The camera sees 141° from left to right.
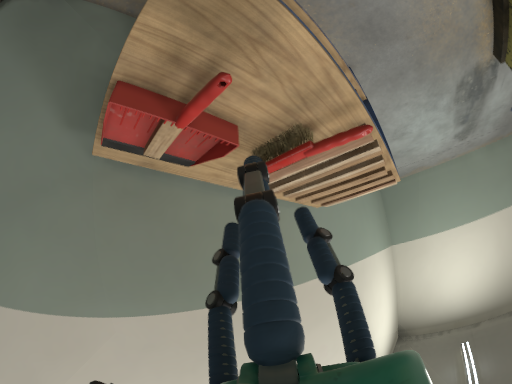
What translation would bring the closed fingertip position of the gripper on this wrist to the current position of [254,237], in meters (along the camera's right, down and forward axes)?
(-0.007, -0.002, -0.109)

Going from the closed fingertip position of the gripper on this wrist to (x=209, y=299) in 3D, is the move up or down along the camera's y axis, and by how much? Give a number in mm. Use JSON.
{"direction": "down", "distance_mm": 56}

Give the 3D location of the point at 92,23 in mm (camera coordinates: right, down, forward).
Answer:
(-685, -706, 462)

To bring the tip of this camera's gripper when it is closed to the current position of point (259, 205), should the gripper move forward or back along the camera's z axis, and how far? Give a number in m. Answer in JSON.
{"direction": "back", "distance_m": 0.096}

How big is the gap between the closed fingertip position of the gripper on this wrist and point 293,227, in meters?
0.88

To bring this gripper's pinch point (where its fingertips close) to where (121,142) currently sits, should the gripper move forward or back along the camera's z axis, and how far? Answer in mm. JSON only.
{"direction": "forward", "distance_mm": 204}

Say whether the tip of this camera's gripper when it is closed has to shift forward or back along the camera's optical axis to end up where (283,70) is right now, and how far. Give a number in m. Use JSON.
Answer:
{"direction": "forward", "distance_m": 0.100}

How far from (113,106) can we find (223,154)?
0.24m

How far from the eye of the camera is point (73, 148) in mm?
401

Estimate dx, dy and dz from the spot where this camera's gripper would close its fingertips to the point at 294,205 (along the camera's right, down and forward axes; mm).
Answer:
(197, 55, 911)

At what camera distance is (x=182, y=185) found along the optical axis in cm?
64.2

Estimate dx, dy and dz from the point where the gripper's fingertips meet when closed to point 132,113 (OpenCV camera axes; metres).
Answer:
(-0.229, -0.158, 0.134)

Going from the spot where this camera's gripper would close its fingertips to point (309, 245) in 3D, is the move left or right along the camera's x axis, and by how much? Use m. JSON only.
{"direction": "right", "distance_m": 0.033}

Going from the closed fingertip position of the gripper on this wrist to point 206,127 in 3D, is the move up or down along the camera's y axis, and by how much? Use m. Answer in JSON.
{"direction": "up", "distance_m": 0.128}

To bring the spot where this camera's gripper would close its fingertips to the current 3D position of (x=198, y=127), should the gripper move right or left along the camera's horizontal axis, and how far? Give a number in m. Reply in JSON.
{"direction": "left", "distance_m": 0.103}

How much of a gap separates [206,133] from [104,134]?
233 millimetres

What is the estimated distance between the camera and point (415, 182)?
10.176ft

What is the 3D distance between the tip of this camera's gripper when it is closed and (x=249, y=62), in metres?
0.22

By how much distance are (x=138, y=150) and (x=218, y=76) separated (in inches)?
12.13

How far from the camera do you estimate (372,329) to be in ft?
5.14
